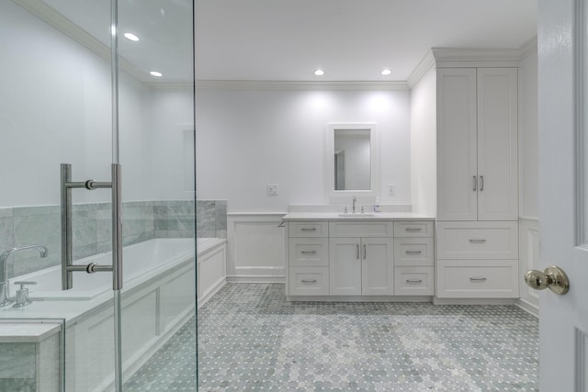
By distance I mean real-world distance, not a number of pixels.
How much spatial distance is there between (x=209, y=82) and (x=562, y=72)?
11.2ft

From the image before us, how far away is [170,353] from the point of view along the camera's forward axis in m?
1.04

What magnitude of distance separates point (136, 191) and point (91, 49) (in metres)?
0.94

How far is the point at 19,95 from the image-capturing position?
143 cm

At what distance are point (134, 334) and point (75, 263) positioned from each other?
320mm

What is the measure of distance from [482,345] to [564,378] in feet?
5.64

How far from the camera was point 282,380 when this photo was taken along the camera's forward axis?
5.32 feet

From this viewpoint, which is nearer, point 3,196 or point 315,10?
point 3,196

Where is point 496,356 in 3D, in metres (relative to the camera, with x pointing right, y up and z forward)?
(1.31, -1.04, 1.83)

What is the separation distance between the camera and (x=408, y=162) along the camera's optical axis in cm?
338

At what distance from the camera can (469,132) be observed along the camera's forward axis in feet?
8.73

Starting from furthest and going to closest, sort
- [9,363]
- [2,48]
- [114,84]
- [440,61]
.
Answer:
[440,61]
[2,48]
[9,363]
[114,84]

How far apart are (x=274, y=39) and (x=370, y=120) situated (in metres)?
1.50

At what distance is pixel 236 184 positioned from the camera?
11.4ft

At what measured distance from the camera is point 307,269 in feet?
9.12

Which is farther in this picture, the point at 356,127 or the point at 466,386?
the point at 356,127

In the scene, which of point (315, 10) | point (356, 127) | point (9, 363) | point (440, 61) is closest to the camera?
point (9, 363)

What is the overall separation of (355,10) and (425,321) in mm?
2514

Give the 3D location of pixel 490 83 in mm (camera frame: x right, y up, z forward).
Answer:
(1831, 1055, 2648)

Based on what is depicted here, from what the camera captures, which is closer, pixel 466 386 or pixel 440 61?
pixel 466 386

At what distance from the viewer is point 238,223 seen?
347cm

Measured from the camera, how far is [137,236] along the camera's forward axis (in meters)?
0.98

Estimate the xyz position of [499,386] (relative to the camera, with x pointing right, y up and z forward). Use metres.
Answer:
(1.12, -1.04, 1.55)
